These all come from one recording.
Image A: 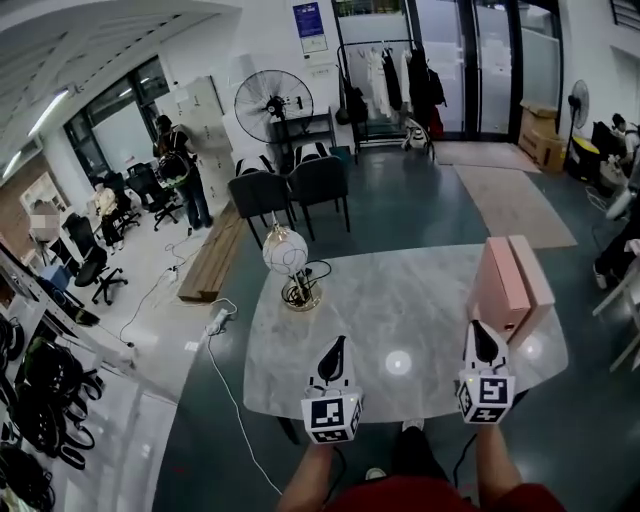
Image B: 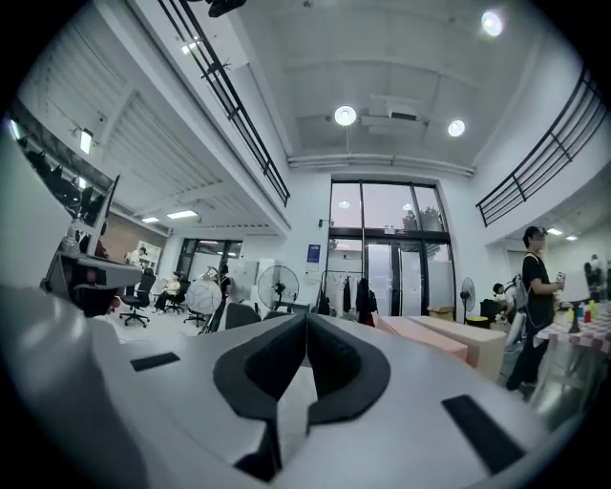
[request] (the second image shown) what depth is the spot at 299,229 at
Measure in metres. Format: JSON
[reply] {"value_m": 3.78}
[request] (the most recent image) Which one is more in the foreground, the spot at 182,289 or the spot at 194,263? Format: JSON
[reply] {"value": "spot at 182,289"}
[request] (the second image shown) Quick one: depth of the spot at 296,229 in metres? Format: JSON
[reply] {"value_m": 3.79}
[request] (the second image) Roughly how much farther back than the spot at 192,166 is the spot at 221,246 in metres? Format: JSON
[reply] {"value_m": 2.66}
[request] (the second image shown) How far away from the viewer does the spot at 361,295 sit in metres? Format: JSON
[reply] {"value_m": 2.70}
